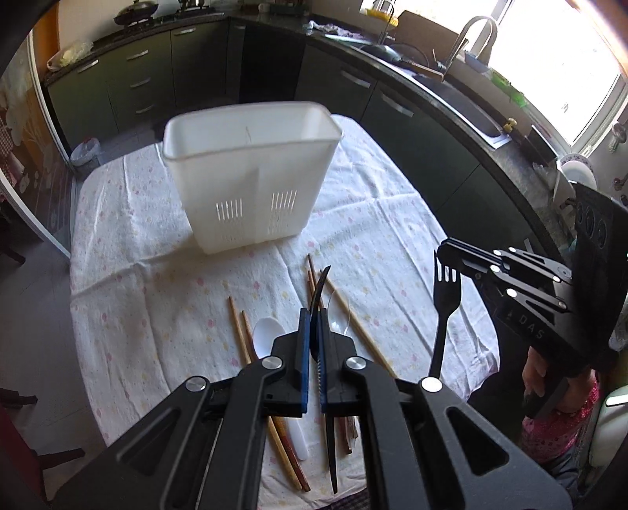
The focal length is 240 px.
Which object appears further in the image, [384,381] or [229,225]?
[229,225]

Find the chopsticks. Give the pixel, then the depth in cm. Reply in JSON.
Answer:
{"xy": [239, 329], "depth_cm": 24.1}

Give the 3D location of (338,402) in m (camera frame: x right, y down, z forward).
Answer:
(0.008, 0.045, 0.065)

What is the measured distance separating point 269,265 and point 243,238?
0.143 feet

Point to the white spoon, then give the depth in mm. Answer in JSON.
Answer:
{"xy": [266, 334], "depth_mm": 242}

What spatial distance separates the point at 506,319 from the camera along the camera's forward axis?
11.3cm

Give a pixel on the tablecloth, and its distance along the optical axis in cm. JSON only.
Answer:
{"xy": [157, 274], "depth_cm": 24.7}

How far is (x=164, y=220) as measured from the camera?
0.281 metres

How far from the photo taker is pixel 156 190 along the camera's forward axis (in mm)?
299

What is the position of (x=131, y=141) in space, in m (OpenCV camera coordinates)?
(-1.296, -0.835, 1.226)

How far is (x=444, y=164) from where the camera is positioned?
57.7cm

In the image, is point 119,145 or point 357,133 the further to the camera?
point 119,145

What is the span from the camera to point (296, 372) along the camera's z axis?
76 mm

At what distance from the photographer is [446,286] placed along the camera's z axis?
0.554ft

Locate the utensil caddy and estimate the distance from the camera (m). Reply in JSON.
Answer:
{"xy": [251, 177], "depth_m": 0.184}

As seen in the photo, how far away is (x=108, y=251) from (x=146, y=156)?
0.615 ft

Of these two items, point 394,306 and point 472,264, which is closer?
point 472,264

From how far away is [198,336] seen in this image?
0.231 meters

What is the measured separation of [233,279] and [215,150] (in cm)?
15.8

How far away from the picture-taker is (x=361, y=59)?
1.890 feet

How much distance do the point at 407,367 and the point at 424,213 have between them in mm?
261
